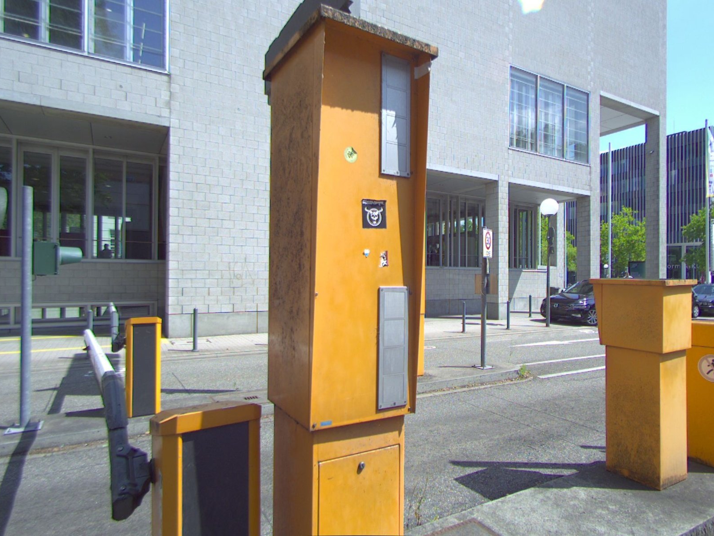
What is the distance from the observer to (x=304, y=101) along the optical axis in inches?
49.0

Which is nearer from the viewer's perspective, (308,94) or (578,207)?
(308,94)

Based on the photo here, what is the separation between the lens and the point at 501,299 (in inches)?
618

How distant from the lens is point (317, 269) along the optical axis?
4.85ft

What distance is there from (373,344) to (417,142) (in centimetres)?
834

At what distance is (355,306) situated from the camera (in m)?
12.7

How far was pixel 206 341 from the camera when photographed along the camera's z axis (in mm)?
9207

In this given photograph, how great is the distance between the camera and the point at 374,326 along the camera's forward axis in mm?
12169

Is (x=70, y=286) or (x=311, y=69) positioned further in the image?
(x=70, y=286)

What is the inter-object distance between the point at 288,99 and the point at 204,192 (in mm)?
9938

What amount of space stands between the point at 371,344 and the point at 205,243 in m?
4.67

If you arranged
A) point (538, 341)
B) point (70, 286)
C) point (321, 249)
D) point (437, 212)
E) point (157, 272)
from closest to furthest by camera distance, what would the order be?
point (321, 249), point (538, 341), point (70, 286), point (157, 272), point (437, 212)

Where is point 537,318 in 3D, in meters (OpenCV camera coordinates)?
(6.24, 1.66, 15.07)

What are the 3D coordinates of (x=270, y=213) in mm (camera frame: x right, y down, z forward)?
(-282, -172, 1445)

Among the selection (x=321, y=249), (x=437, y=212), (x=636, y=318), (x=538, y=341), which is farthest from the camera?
(x=437, y=212)

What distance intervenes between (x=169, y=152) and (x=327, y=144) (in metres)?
10.1

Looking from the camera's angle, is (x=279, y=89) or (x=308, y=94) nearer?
(x=308, y=94)

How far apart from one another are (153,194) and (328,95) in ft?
41.9

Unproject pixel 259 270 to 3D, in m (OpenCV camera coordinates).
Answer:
(-0.37, 0.01, 1.67)

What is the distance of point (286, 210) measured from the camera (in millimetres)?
1438

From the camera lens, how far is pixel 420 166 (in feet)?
4.54

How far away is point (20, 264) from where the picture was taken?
12.8 feet

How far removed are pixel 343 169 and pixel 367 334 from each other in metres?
9.43
